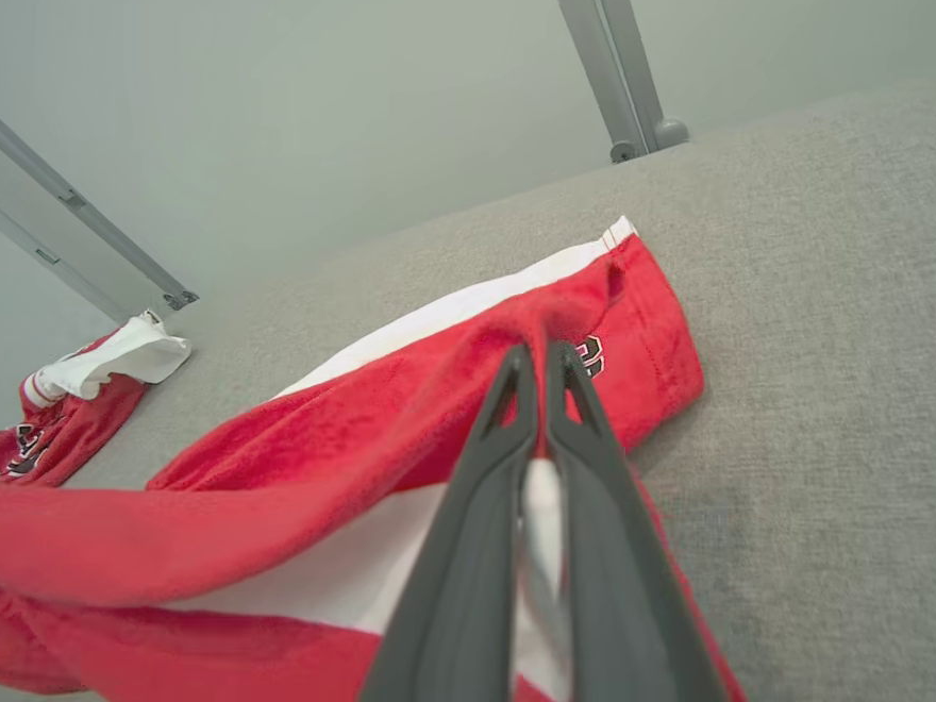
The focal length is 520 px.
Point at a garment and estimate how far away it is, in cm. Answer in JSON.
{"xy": [81, 395], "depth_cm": 39.5}
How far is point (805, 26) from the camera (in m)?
0.500
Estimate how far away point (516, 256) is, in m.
0.332
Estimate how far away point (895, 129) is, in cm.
26.7
